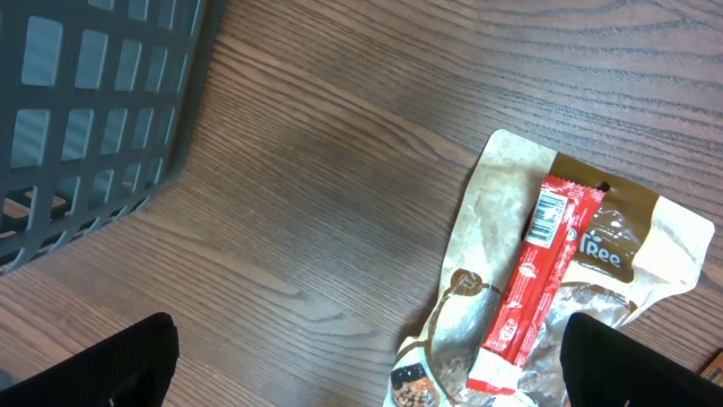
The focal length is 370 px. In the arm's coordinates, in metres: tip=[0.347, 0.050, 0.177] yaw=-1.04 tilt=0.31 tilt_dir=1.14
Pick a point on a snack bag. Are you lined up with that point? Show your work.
Snack bag: pixel (636, 263)
Where the gripper would land: (406, 201)
Gap right in the image ≈ 0.146 m
Gap up in the image ≈ -0.028 m
Image right, in the arm's axes = (cos(yaw), sin(yaw)) = (cos(-1.04), sin(-1.04)) = (0.506, -0.862)
Image up, in the arm's axes = (-sin(yaw), cos(yaw)) = (0.862, 0.506)
Move = gap right × image right + gap up × image up = 0.146 × (0.506, -0.862) + (-0.028) × (0.862, 0.506) = (0.050, -0.140) m
Target = tip + move = (0.347, 0.050) + (0.050, -0.140) = (0.397, -0.090) m
Distance to move = √(0.050² + (-0.140)²) = 0.149 m
Lined up (within 0.02 m)? 0.149 ≥ 0.02, so no
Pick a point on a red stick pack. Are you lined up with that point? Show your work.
Red stick pack: pixel (568, 202)
Where the gripper would land: (406, 201)
Gap right in the image ≈ 0.097 m
Gap up in the image ≈ 0.011 m
Image right, in the arm's axes = (cos(yaw), sin(yaw)) = (cos(-1.04), sin(-1.04)) = (0.506, -0.862)
Image up, in the arm's axes = (-sin(yaw), cos(yaw)) = (0.862, 0.506)
Move = gap right × image right + gap up × image up = 0.097 × (0.506, -0.862) + 0.011 × (0.862, 0.506) = (0.059, -0.078) m
Target = tip + move = (0.347, 0.050) + (0.059, -0.078) = (0.406, -0.028) m
Distance to move = √(0.059² + (-0.078)²) = 0.098 m
Lined up (within 0.02 m)? 0.098 ≥ 0.02, so no
